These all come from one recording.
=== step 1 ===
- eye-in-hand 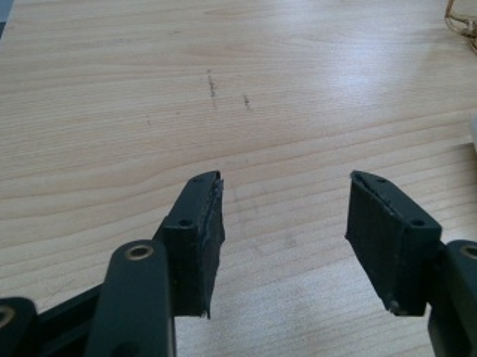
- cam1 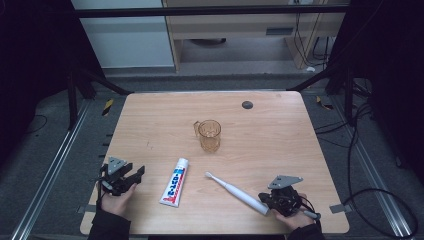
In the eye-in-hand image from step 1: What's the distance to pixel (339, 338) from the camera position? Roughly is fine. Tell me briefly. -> Maybe 132 mm.
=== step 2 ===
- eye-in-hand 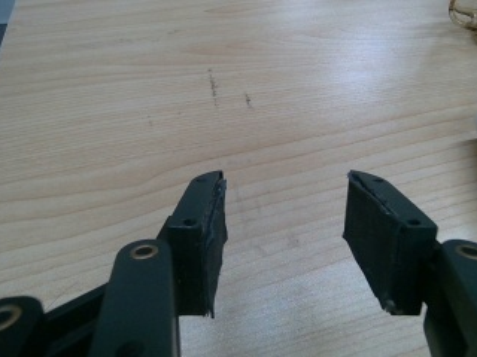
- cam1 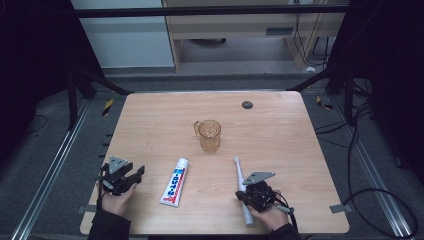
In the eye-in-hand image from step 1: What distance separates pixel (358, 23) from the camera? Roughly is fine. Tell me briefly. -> 270 mm, roughly.
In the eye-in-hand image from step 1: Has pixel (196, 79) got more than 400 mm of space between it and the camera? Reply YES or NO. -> NO
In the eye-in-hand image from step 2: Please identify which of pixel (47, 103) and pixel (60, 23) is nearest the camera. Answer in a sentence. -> I'd say pixel (47, 103).
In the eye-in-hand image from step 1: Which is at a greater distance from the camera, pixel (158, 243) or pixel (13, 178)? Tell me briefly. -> Pixel (13, 178), by depth.
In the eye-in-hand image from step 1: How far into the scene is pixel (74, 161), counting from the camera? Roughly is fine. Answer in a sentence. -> It's roughly 189 mm from the lens.
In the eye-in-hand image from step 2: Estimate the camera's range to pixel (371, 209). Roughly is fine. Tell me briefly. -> 85 mm, roughly.
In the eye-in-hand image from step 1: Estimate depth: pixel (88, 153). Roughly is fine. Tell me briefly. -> Around 192 mm.
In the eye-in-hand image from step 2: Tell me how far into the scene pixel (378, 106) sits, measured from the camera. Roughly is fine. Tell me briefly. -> About 207 mm.
